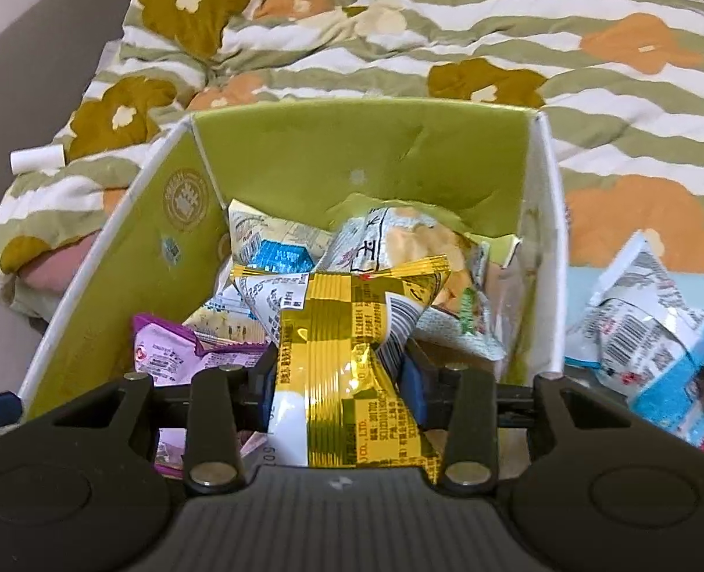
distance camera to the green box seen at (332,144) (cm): 28.1
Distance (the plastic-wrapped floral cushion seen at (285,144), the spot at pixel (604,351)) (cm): Not in view.
